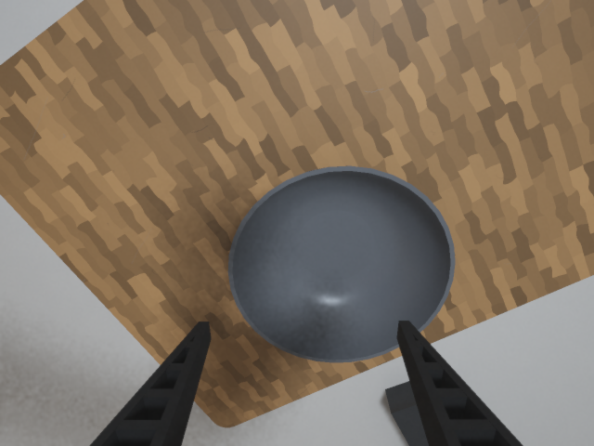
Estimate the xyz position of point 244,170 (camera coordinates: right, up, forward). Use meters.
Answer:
(-0.038, 0.038, 0.283)

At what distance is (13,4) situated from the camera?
9.52 inches

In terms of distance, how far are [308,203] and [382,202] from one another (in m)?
0.054

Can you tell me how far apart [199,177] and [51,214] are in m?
0.121

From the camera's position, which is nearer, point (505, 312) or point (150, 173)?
point (150, 173)

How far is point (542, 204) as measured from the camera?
0.291m

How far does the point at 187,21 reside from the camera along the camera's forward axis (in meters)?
0.244

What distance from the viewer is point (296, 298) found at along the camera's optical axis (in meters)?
0.311

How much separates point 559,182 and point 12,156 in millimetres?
400

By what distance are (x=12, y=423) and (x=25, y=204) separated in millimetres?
251

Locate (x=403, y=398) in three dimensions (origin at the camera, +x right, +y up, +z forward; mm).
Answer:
(97, -159, 350)

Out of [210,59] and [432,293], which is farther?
[432,293]

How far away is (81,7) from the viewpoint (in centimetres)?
24.2

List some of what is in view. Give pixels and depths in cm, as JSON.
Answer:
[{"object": "bowl", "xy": [341, 263], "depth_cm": 30.8}, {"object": "block", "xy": [406, 413], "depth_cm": 34.3}]

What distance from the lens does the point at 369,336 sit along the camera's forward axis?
30.0 cm

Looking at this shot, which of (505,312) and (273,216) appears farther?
(505,312)

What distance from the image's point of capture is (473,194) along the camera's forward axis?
0.945 feet

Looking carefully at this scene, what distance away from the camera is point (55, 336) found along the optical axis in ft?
1.138
